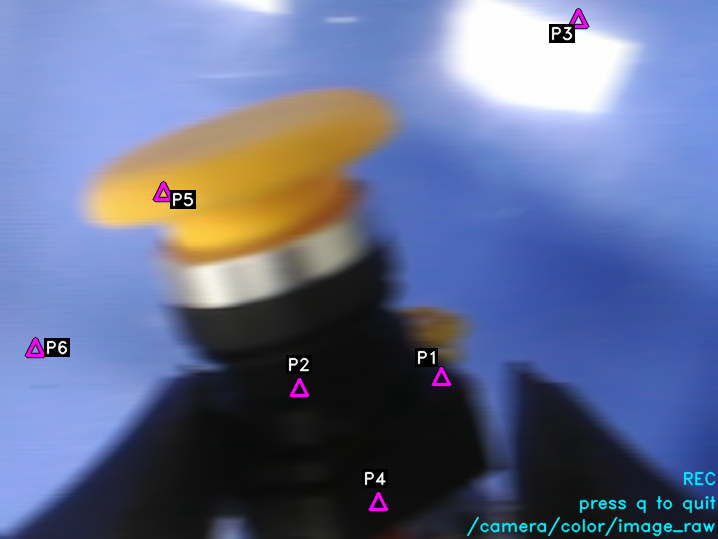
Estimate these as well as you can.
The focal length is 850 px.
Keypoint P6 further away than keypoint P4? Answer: Yes.
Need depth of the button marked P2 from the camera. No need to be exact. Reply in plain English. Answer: The distance between the lens and the button marked P2 is 11 cm.
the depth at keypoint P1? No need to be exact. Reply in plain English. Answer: From the lens, keypoint P1 is about 11 cm away.
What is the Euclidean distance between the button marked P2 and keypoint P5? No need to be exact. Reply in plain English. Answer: The actual distance between the button marked P2 and keypoint P5 is close to 3 cm.
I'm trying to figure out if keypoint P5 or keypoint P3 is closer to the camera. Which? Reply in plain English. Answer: In the comparison between keypoint P5 and keypoint P3, the closer to the camera is keypoint P5.
